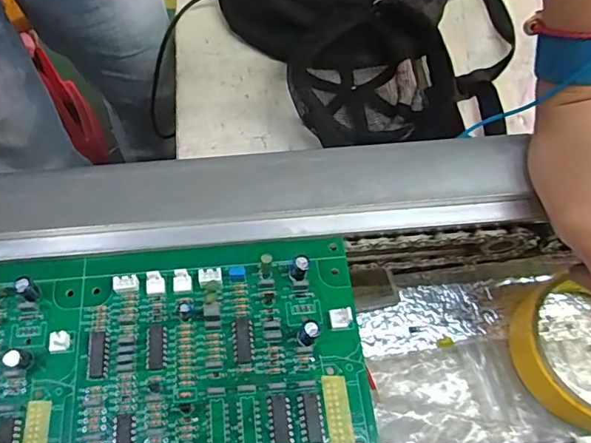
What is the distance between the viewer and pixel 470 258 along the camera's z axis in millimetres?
277

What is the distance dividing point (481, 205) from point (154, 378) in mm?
170

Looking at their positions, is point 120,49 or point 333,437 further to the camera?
point 120,49

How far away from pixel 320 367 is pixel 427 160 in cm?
11.4

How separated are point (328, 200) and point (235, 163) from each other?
0.05 meters

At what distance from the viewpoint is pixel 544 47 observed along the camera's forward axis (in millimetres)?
235

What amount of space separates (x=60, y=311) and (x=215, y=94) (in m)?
0.40

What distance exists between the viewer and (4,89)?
1.629 ft

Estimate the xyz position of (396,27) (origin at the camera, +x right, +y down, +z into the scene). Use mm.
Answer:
(114, -222, 574)

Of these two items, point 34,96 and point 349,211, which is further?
point 34,96

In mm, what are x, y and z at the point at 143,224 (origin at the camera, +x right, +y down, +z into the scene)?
(-73, 1, 230)

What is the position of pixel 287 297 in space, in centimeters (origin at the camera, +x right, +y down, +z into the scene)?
(-0.4, 3.5, 22.6)

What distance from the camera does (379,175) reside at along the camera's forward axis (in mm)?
243

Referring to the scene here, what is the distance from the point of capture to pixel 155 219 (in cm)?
23.0

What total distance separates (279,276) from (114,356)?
81 millimetres

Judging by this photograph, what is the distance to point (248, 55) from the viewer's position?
0.60m

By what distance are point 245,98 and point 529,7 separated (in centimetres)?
40.3

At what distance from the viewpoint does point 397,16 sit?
1.872 feet

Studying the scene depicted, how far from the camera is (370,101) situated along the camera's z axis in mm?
573

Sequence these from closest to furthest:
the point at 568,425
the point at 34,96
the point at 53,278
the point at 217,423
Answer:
the point at 217,423 → the point at 53,278 → the point at 568,425 → the point at 34,96

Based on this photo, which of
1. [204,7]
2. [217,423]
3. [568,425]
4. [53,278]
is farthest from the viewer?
[204,7]

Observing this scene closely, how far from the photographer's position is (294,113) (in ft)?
1.85

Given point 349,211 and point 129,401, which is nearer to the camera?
point 129,401
